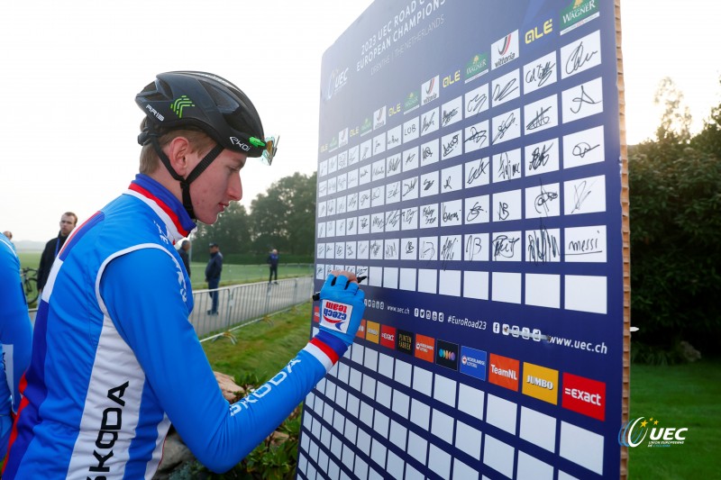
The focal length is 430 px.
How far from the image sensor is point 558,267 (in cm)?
140

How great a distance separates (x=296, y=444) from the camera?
12.6ft

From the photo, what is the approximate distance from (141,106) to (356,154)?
4.63ft

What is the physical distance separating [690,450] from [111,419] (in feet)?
18.7

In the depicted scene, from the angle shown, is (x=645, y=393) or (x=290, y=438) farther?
(x=645, y=393)

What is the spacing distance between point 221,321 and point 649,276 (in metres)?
8.78

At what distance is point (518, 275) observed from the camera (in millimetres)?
1536

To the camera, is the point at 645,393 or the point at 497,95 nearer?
the point at 497,95

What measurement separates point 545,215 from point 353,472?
74.4 inches

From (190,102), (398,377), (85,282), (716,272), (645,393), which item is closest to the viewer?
(85,282)

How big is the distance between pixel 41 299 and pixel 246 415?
2.63 ft

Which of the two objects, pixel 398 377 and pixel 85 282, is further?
pixel 398 377

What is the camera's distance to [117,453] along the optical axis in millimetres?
1387

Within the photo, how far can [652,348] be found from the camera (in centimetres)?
870

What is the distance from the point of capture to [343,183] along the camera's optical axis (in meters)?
2.95

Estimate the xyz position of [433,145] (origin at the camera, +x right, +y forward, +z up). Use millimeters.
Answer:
(348, 2045, 454)

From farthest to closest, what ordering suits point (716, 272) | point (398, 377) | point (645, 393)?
point (716, 272), point (645, 393), point (398, 377)

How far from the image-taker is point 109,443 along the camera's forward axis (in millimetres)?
1365

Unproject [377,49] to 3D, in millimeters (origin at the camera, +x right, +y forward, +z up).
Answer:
(103, 2625, 1171)

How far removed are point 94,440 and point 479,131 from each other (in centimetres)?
177

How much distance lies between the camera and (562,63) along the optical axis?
1.43 metres

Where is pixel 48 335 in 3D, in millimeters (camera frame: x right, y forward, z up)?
(-1023, 1396, -313)

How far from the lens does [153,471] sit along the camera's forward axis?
1589 millimetres
